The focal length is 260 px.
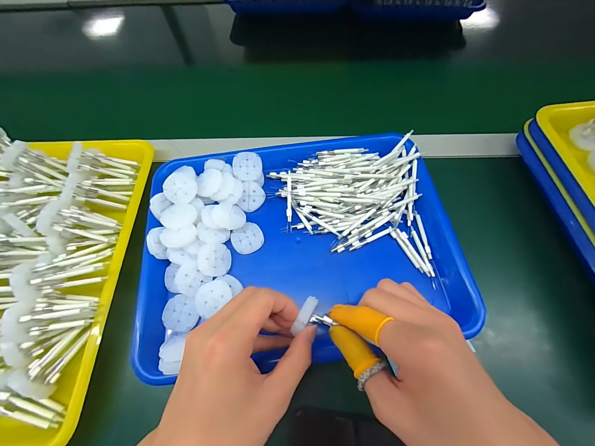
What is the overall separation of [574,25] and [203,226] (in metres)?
1.705

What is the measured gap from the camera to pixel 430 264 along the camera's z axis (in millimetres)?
282

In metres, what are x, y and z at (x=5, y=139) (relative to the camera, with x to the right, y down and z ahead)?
(-0.367, -0.105, 0.324)

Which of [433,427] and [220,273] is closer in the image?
[433,427]

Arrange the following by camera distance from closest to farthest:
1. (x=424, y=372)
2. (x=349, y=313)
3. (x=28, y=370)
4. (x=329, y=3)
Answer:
(x=424, y=372), (x=349, y=313), (x=28, y=370), (x=329, y=3)

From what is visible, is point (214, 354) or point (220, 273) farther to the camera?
point (220, 273)

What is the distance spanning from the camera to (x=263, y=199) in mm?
312

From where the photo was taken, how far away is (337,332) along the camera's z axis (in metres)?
0.202

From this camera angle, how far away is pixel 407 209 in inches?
12.16

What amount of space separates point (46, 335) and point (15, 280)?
0.061 metres

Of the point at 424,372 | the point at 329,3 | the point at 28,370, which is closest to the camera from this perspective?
the point at 424,372

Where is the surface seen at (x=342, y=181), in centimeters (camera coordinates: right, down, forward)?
(5.2, -4.8, 29.9)

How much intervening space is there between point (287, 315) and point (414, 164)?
237 millimetres

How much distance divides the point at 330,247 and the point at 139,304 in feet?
0.657

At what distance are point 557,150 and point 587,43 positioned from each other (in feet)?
4.480

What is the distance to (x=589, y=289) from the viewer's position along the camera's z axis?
281 mm

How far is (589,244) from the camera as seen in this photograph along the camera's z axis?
0.260 meters

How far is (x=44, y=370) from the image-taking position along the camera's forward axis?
0.231 meters

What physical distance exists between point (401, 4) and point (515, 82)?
126.7 cm

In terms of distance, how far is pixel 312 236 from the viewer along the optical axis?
0.299m

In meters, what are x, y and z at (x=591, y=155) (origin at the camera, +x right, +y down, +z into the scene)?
(0.343, -0.079, 0.300)

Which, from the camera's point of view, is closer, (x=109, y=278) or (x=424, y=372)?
(x=424, y=372)

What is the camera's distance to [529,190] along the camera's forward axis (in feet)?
1.085
